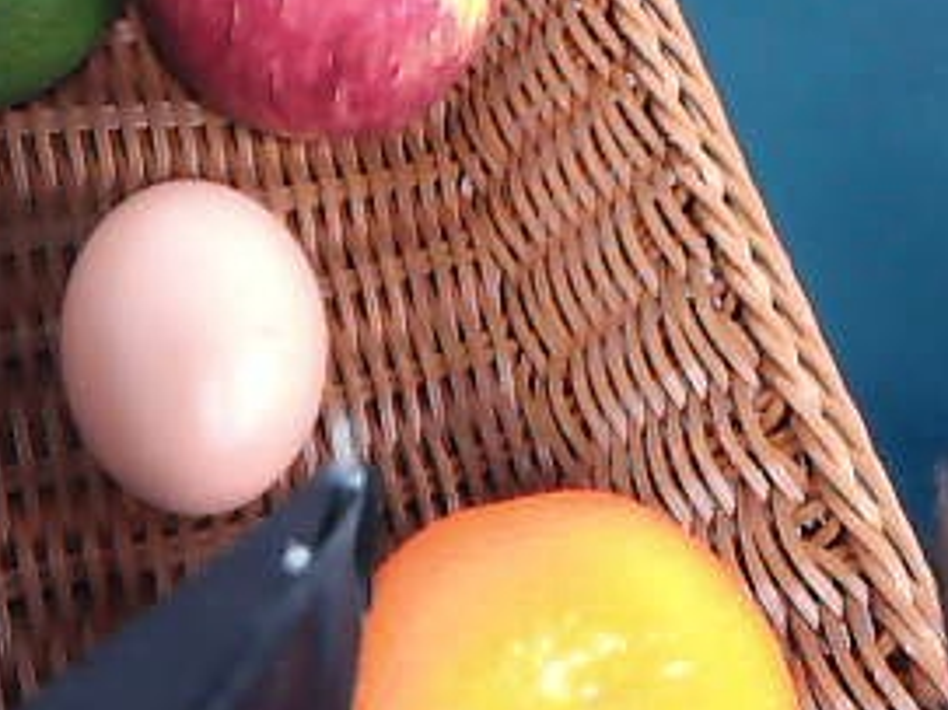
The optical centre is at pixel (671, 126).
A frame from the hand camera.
Prompt: What are the camera-frame x, y, z coordinates of the egg, in cm? The axes are x forward, y left, z up.
Response: [26.2, 7.8, -3.6]

